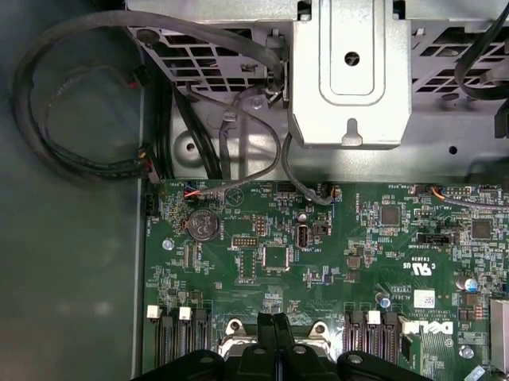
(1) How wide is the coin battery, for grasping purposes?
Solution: Roughly 0.9 in.
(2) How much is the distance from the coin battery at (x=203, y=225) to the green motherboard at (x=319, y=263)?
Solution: Roughly 3.2 in.
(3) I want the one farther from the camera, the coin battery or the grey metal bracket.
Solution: The coin battery.
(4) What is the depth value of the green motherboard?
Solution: Roughly 8.1 in.
